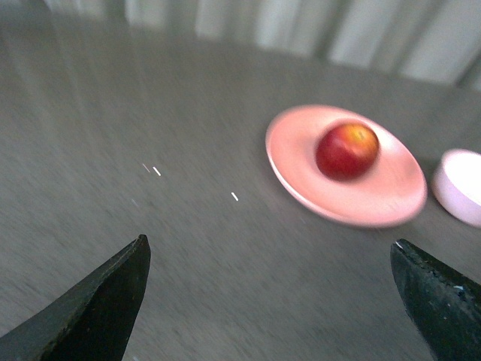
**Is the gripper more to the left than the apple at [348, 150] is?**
Yes.

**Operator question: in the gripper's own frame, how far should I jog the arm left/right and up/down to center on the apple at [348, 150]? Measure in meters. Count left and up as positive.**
(-0.124, -0.077)

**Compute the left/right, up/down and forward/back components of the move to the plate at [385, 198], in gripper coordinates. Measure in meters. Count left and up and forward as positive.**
(-0.185, -0.146, 0.258)

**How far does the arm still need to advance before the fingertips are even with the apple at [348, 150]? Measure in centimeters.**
26.1

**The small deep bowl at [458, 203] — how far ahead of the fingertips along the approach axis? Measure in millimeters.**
249

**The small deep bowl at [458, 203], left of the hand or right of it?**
right

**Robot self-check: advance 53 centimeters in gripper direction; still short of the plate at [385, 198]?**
No.

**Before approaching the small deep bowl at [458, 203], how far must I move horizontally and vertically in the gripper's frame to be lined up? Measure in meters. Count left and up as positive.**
(-0.280, -0.148)

